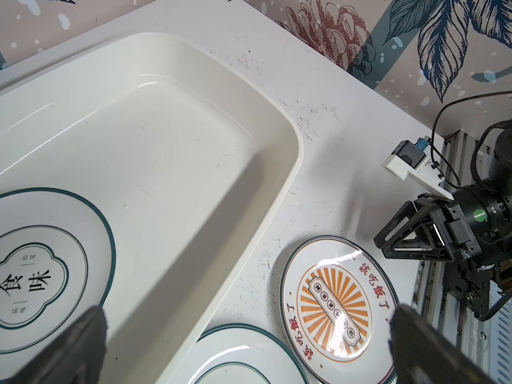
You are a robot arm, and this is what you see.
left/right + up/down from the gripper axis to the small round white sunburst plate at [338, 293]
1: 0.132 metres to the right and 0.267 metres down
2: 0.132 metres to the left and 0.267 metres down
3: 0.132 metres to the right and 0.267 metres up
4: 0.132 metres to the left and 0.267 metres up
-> 1: 0.132 metres to the right and 0.267 metres down
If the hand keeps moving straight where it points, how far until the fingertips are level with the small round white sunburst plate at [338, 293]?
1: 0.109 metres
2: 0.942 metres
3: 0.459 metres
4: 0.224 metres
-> 4: 0.224 metres
